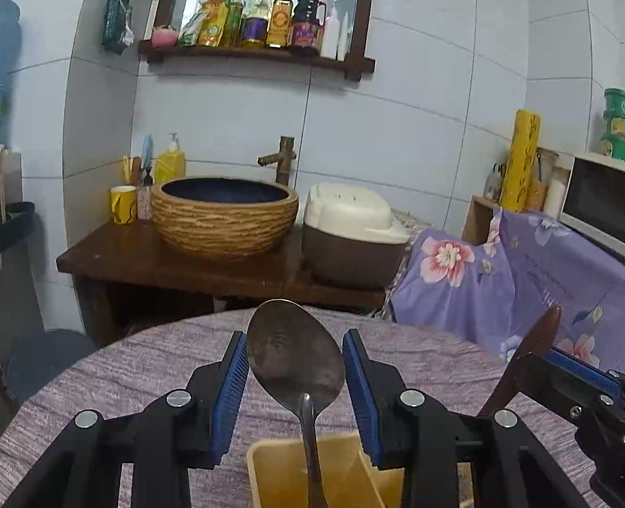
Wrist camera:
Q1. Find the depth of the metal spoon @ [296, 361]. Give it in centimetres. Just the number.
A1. 11.7

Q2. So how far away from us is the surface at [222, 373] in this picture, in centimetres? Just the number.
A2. 9.1

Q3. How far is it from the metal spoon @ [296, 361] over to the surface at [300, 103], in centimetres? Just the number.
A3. 99.2

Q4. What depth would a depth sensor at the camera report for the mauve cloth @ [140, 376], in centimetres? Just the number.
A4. 34.5

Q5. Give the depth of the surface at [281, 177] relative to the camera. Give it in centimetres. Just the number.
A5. 95.9

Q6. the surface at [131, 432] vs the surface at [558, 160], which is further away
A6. surface at [558, 160]

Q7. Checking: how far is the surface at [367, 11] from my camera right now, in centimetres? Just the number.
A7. 81.8

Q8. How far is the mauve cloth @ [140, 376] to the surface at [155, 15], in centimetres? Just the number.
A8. 109.1

